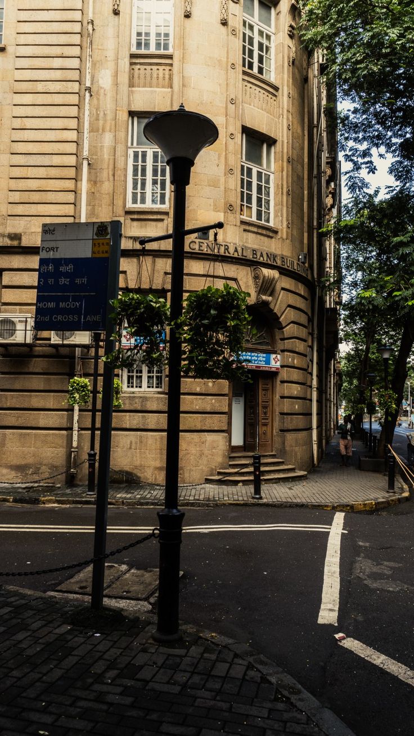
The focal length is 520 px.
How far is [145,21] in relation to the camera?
15289 millimetres

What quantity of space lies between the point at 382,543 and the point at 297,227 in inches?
454

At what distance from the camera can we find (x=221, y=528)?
9328 millimetres

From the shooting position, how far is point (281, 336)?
16.0 m

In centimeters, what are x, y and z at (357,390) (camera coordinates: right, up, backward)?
(979, -145, -3381)

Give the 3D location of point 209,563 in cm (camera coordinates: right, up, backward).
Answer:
(4, -272, -723)

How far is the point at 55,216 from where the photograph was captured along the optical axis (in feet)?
46.9

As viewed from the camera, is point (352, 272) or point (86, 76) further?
point (352, 272)

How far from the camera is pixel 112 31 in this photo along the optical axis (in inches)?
587

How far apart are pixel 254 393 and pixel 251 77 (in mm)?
9649

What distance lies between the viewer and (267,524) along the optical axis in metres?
9.72

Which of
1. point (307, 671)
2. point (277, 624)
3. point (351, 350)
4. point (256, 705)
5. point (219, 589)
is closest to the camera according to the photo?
point (256, 705)

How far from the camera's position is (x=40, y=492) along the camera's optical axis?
12586 millimetres

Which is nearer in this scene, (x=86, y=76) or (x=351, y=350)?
(x=86, y=76)

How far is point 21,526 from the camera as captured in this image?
30.1 ft

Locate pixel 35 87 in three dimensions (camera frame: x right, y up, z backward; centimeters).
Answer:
(-482, 789, -1462)

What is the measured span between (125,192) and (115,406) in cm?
625

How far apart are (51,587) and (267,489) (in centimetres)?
801

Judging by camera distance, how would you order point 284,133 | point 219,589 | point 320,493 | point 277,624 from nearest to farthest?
point 277,624 < point 219,589 < point 320,493 < point 284,133

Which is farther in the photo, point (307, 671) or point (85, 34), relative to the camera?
point (85, 34)

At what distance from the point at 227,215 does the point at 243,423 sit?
6.21 metres

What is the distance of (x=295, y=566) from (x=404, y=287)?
1097 cm

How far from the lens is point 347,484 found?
14742 mm
